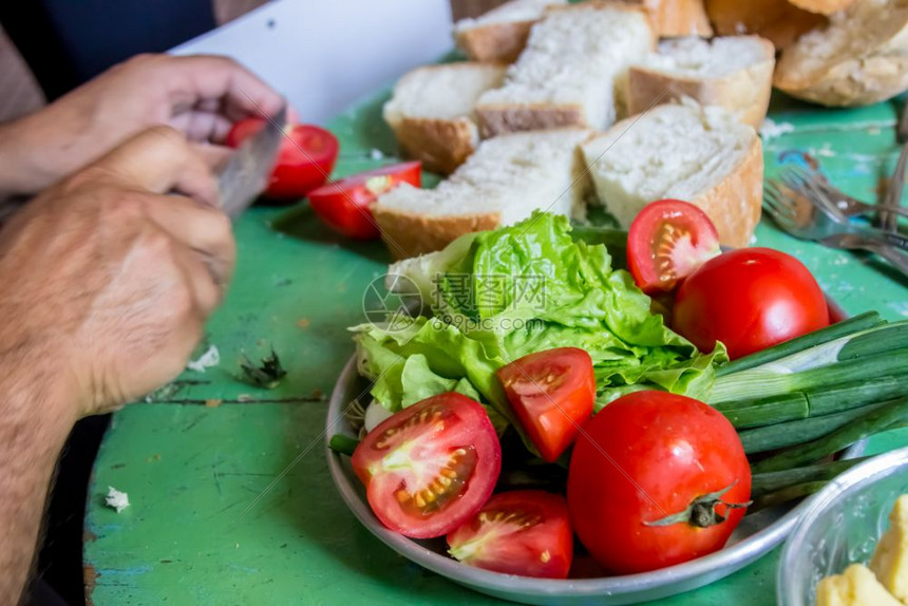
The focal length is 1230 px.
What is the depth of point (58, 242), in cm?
53.4
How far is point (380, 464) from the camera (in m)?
0.474
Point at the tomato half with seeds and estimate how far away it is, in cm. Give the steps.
Position in the image: (430, 466)
Edges: (373, 512), (488, 416)
Span in the image = √((488 − 373)² + (512 − 416)²) = 150 px
Physical span ≈ 5.8 cm
Depth = focal length × physical span ÷ span in the image = 1230 × 5.8 ÷ 150 = 47.6 cm
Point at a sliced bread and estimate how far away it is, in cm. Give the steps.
Position in the image: (488, 192)
Edges: (382, 232), (591, 133)
Span in the image = √((591 − 382)² + (232 − 133)²) = 231 px
Physical span ≈ 13.5 cm
Depth = focal length × physical span ÷ span in the image = 1230 × 13.5 ÷ 231 = 71.9 cm
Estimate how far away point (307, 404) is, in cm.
59.6
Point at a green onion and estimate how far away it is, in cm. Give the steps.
Position in the image: (802, 343)
Edges: (716, 373), (878, 316)
Span in the image = √((878 − 716)² + (373 − 316)²) = 172 px
Physical span ≈ 7.2 cm
Depth = focal length × physical span ÷ span in the image = 1230 × 7.2 ÷ 172 = 51.5 cm
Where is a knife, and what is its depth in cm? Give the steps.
Position in the image: (250, 166)
Edges: (225, 211), (285, 106)
Span in the image = √((285 − 225)² + (211 − 106)²) = 121 px
Physical span ≈ 6.7 cm
Depth = focal length × physical span ÷ span in the image = 1230 × 6.7 ÷ 121 = 68.1 cm
